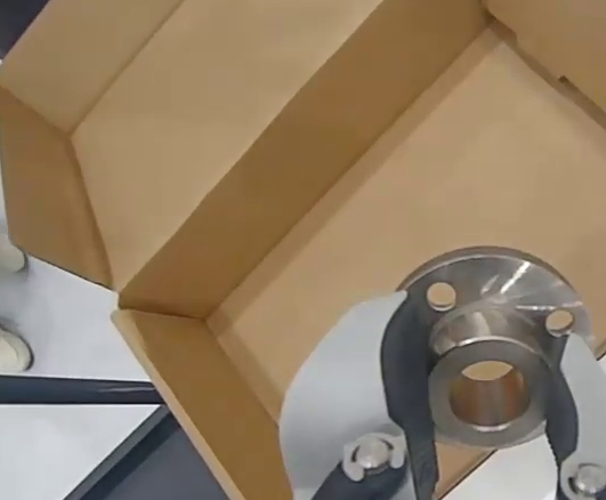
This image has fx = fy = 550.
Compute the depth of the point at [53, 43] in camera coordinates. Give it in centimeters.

48.8 centimeters.

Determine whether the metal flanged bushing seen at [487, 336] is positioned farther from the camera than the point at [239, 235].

No.

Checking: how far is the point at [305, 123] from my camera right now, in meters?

0.354 meters.

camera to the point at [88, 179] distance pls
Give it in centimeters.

47.7 centimeters.

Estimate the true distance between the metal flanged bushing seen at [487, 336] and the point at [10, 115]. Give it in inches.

17.9 inches.

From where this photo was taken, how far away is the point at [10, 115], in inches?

19.1 inches.

